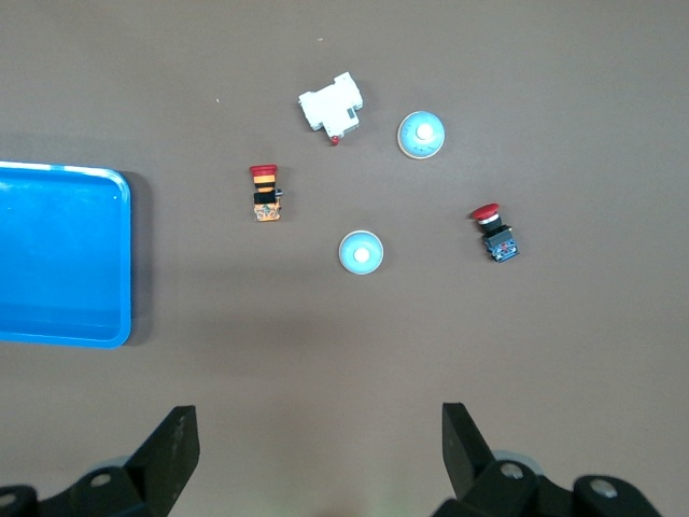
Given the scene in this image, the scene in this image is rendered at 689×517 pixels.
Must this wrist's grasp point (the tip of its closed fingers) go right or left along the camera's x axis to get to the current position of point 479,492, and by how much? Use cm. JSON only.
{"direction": "right", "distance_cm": 4.2}

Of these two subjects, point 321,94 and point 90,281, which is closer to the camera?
point 321,94

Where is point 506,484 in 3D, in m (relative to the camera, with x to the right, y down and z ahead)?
(0.038, 0.054, 0.099)

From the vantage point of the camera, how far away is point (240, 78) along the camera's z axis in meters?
0.582

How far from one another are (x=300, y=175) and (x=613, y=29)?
466 millimetres

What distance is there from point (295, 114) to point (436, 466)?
0.579 meters

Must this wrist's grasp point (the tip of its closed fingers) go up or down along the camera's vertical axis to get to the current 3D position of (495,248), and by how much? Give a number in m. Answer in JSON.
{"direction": "up", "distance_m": 0.076}

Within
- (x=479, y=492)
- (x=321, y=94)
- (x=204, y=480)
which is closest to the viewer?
(x=479, y=492)

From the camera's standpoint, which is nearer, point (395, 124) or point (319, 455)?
point (395, 124)

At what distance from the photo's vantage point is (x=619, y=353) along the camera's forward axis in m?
0.619

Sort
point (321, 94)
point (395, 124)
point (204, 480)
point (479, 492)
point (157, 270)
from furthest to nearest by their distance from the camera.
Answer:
point (204, 480)
point (157, 270)
point (395, 124)
point (321, 94)
point (479, 492)

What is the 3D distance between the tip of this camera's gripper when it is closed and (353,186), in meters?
0.466

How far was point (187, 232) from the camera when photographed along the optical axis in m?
0.615

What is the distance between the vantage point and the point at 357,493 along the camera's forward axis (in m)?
0.669

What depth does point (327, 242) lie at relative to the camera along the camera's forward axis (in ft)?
2.009

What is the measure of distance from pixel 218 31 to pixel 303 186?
0.796 feet

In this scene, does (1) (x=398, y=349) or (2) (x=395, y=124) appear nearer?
(2) (x=395, y=124)

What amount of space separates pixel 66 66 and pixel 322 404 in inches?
24.44

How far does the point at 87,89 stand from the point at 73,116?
0.145 feet

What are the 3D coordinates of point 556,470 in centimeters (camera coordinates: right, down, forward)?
(33.0, 33.1, 65.1)

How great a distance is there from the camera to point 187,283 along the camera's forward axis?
62.6 cm

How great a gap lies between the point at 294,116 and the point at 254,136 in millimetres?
63

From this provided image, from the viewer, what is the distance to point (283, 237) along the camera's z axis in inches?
24.12

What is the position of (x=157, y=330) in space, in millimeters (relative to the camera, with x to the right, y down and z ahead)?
(-291, 108, 638)

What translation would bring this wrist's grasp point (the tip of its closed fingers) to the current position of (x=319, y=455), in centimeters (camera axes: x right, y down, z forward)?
(-3.3, 25.1, 49.7)

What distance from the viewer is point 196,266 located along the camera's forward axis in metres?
0.622

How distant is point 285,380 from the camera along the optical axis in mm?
644
